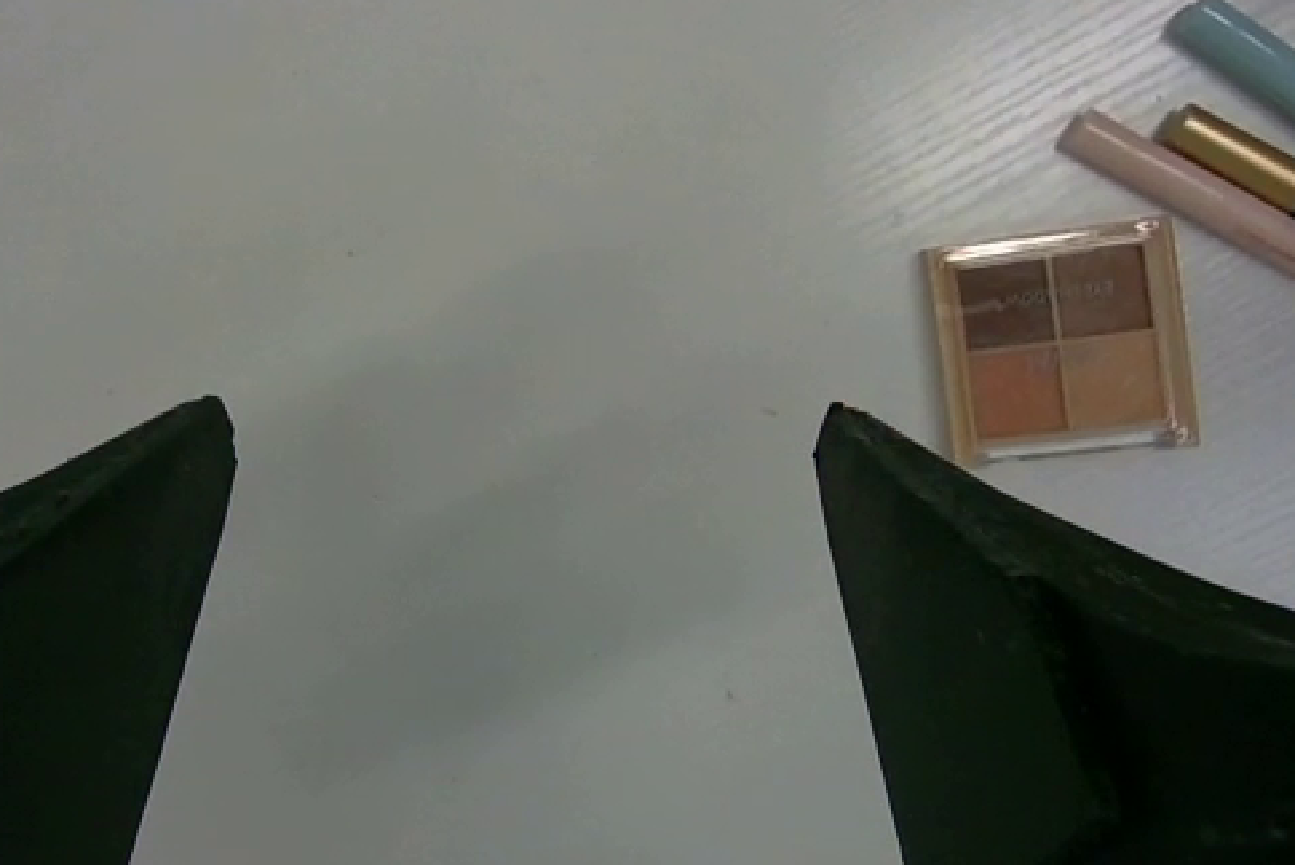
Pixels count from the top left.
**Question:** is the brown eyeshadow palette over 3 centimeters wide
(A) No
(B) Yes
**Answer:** (B) Yes

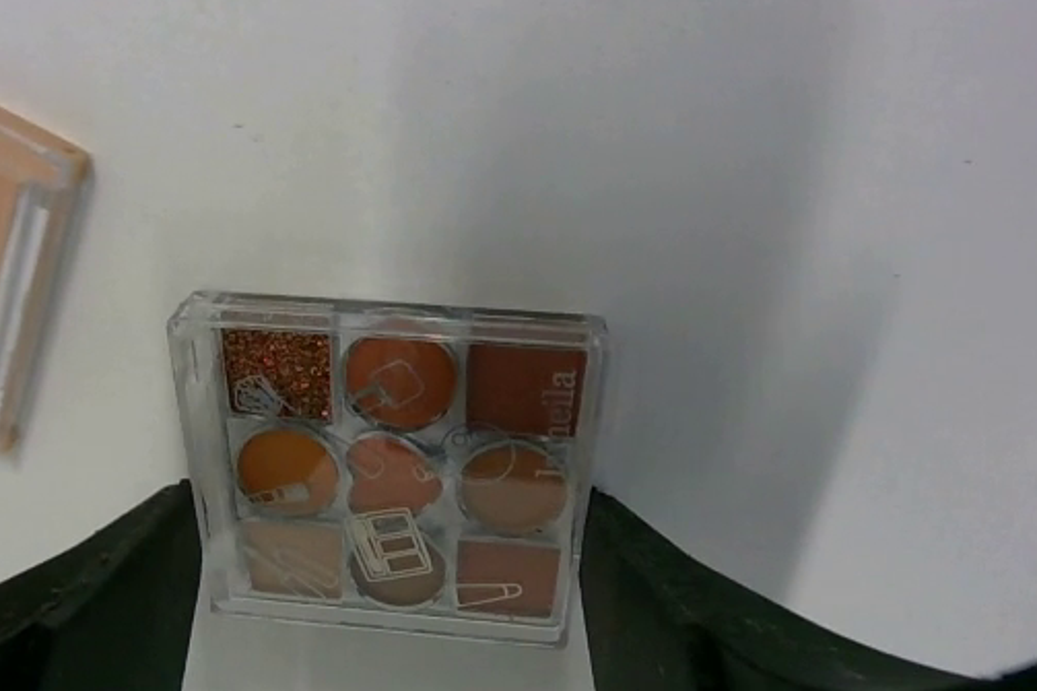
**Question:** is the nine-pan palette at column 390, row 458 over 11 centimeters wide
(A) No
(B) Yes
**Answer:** (A) No

